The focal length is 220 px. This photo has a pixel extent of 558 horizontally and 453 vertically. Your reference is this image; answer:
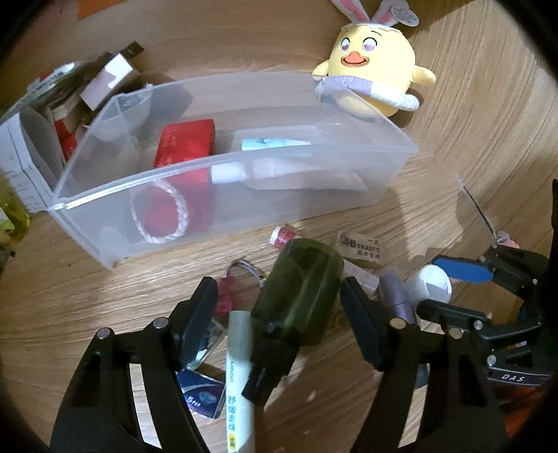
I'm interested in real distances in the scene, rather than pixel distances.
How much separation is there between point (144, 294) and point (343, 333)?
14.0cm

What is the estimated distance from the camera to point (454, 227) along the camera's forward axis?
0.20m

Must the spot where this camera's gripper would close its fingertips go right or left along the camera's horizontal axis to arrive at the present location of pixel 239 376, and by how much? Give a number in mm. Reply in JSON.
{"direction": "left", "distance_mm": 21}

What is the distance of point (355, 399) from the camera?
0.320 feet

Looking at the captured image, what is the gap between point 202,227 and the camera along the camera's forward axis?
140 millimetres

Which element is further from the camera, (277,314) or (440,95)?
(440,95)

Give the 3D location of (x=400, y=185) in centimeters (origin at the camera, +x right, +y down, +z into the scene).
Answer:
(14.3, -4.7, 22.1)

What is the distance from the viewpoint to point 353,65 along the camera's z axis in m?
0.23

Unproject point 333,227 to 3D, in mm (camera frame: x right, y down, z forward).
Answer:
(46, 2, 176)

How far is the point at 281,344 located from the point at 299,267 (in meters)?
0.04

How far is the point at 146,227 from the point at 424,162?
1.175 ft

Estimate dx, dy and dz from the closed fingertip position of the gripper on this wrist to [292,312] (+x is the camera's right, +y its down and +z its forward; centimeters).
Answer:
(0.7, 0.7, -3.3)

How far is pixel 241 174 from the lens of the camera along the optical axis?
4.31 inches

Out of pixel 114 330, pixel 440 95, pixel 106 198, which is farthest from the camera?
pixel 440 95

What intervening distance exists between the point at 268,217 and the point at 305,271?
62 mm

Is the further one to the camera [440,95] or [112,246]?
[440,95]

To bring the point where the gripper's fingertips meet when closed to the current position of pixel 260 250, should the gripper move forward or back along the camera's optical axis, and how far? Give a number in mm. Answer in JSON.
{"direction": "forward", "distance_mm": 26}

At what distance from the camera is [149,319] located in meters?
0.12

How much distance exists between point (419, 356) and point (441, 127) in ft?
1.22

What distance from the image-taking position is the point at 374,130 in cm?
17.7

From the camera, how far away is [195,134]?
18.5 cm

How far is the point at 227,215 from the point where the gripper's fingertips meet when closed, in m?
0.05

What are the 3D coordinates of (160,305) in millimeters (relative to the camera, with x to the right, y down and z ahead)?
(-80, 54, 122)

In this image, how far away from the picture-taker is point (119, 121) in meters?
0.16

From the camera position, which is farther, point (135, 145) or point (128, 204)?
point (135, 145)

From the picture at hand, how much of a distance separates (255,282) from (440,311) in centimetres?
12.8

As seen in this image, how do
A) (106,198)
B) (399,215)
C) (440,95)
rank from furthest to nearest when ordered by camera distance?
1. (440,95)
2. (399,215)
3. (106,198)
